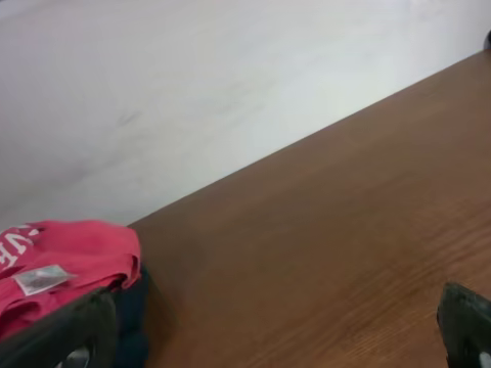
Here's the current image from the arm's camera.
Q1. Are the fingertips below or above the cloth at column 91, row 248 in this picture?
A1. below

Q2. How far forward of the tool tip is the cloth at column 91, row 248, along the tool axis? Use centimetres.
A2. 20.9 cm

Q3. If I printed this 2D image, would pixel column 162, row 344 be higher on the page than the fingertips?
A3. no

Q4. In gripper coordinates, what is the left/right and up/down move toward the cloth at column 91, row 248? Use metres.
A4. 0.197 m left / 0.140 m down

